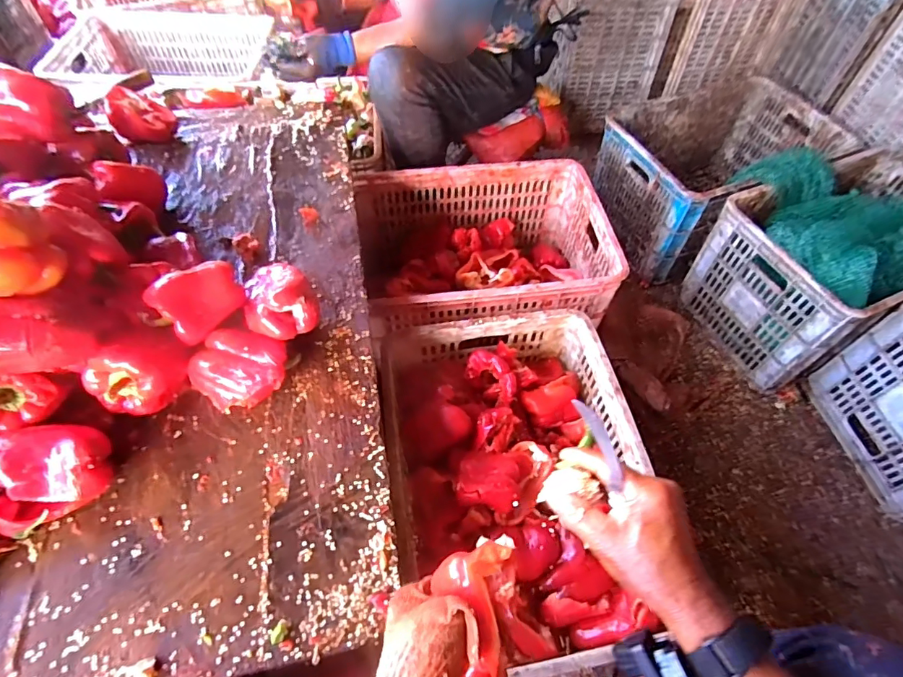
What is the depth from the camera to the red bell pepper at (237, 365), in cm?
59.4
